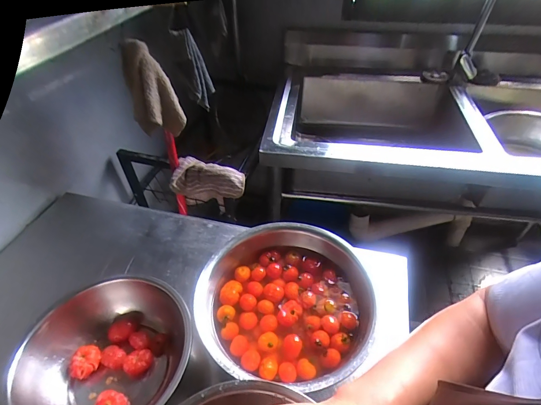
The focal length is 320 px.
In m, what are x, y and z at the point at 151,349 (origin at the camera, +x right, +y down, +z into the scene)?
(-0.174, 0.216, 0.470)

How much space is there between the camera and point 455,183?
0.856 meters

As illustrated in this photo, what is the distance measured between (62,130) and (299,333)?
2.259ft

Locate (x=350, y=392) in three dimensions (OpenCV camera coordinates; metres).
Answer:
(0.070, 0.166, 0.280)

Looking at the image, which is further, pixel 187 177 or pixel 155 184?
pixel 155 184

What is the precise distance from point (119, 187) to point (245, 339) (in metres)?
0.681

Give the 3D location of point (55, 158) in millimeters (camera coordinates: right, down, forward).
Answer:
(-493, -102, 737)

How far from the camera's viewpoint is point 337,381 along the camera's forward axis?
36.4 cm

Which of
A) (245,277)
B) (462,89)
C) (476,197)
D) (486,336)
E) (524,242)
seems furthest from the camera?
(524,242)

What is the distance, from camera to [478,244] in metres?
1.725

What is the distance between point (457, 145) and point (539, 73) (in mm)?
719

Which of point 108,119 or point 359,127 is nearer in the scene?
point 108,119

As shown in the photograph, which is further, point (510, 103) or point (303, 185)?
point (510, 103)

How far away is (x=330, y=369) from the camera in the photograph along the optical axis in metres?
0.420

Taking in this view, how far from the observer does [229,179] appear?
79.5cm

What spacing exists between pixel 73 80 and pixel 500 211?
1.217 m

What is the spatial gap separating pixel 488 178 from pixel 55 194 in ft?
3.460

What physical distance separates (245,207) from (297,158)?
30.5 cm

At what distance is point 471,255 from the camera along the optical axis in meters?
1.754

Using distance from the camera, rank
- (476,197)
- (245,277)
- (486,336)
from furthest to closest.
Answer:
(476,197), (245,277), (486,336)

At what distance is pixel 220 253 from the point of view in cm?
49.3

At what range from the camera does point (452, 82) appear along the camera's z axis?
47.71 inches

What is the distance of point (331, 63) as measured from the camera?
1148 mm
